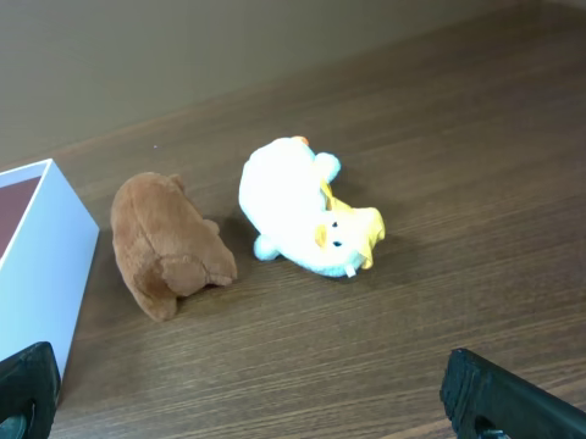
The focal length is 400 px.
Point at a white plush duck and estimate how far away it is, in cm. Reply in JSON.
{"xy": [325, 233], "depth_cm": 27.8}
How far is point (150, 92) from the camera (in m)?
0.584
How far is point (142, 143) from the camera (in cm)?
54.5
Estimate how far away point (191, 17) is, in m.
0.533
